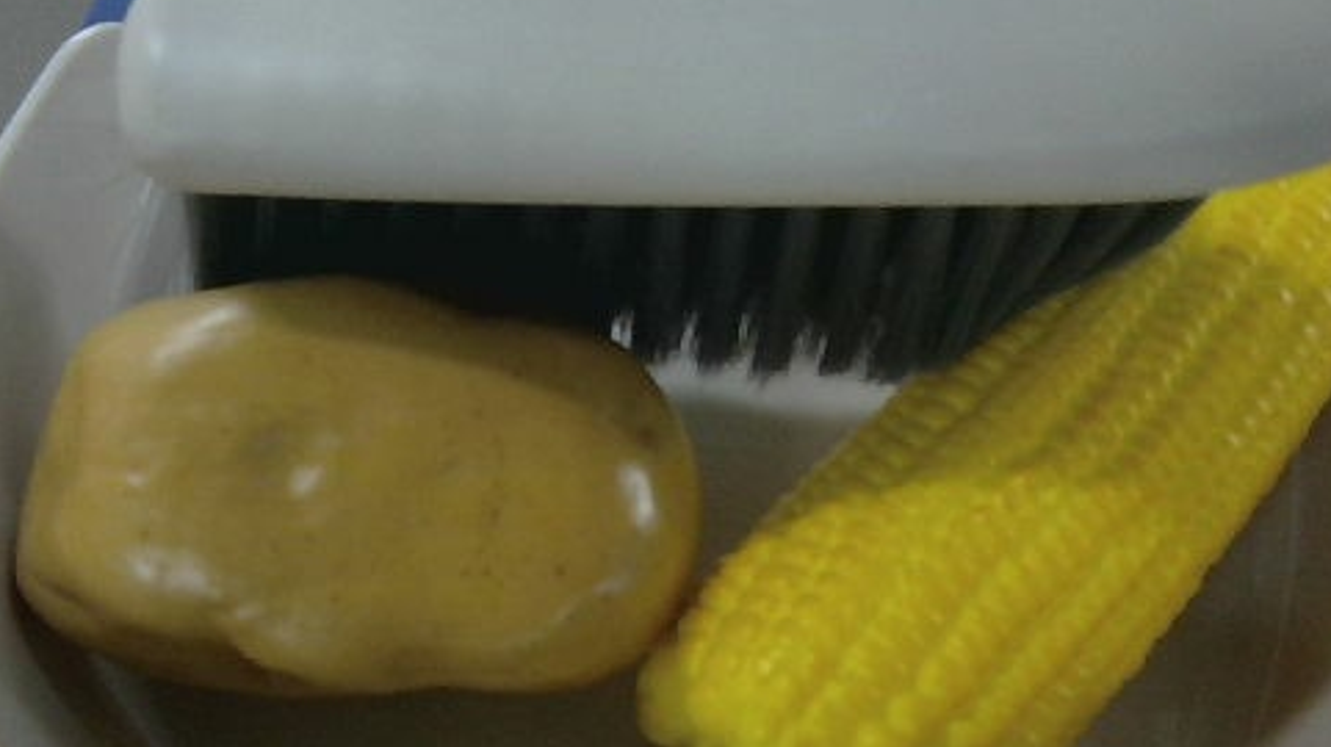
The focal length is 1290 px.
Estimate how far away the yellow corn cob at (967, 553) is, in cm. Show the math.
True size ~ 4.8 cm
Edges: (839, 450), (1125, 681)
Apparent size = sqrt((1125 - 839)**2 + (681 - 450)**2) = 368 px
Depth = focal length * true size / apparent size = 1290 * 4.8 / 368 = 16.8 cm
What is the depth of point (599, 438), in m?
0.166
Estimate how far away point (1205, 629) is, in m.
0.209
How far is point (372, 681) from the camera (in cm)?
16.1
